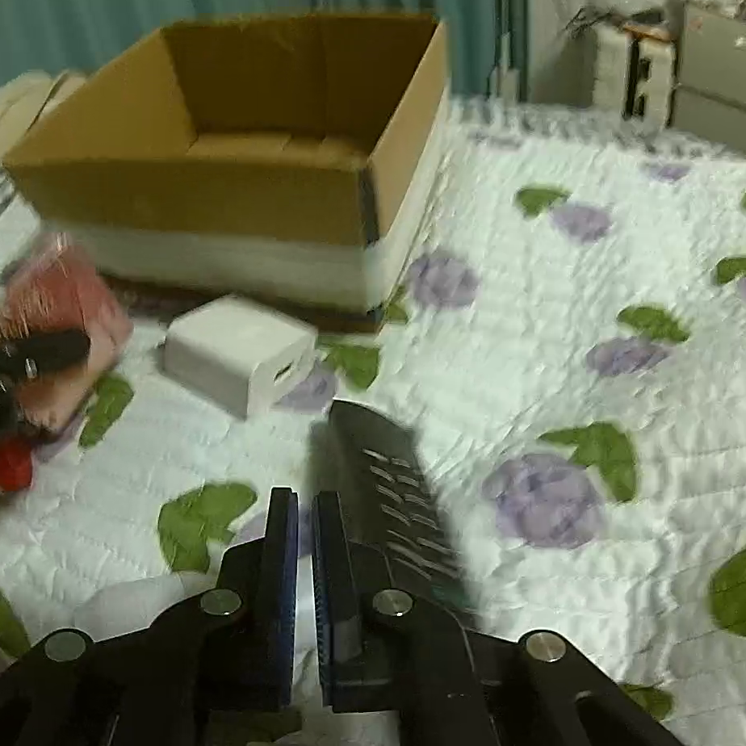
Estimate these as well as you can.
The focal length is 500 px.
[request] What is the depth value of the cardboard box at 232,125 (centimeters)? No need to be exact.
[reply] 37 cm
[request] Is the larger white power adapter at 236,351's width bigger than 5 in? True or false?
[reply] false
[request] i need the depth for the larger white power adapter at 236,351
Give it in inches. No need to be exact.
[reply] 8 in
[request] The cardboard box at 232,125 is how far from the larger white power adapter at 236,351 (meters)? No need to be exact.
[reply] 0.26 m
